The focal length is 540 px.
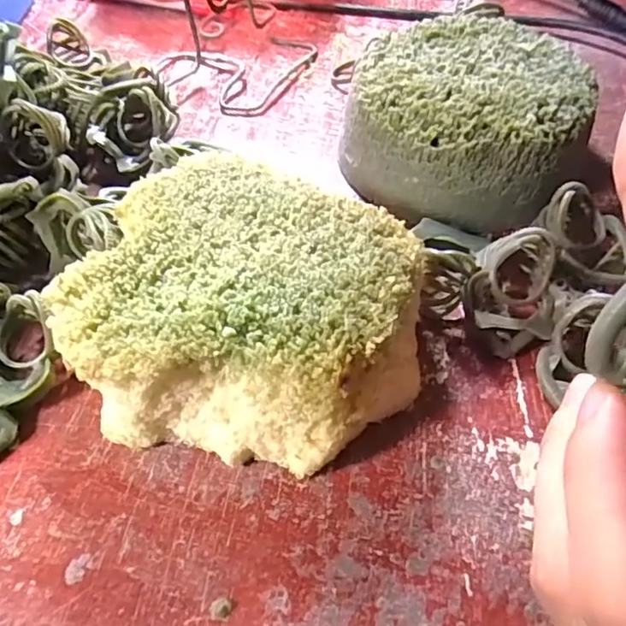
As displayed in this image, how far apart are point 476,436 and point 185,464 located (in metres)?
0.10

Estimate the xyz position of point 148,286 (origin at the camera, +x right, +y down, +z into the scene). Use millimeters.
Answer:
(-51, -8, 167)

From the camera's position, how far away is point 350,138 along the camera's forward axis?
9.61 inches

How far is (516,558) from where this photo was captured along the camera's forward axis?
0.16 metres

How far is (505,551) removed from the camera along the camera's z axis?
157mm

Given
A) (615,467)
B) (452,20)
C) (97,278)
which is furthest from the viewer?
(452,20)

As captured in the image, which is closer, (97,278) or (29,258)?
(97,278)

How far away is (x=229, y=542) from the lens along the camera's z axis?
16.0 centimetres

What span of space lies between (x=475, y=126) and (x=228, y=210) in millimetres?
101

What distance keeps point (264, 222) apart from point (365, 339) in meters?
0.06

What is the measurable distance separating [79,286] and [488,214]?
0.16 m

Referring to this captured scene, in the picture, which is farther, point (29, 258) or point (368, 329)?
point (29, 258)

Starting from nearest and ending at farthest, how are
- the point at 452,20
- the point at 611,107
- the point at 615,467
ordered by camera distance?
the point at 615,467, the point at 452,20, the point at 611,107

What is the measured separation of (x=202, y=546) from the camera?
0.16 m

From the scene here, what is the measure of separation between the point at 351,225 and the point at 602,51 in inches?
9.74

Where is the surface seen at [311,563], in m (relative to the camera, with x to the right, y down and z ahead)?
(0.000, 0.073, 0.156)

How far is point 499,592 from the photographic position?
151mm

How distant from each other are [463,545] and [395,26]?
1.020ft

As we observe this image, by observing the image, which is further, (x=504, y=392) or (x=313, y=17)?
(x=313, y=17)

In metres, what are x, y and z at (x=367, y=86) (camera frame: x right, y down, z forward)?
(0.023, -0.096, 0.228)

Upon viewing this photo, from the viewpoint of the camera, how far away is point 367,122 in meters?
0.23

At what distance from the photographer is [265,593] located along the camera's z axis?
0.15 m

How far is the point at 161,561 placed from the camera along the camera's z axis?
0.514 ft
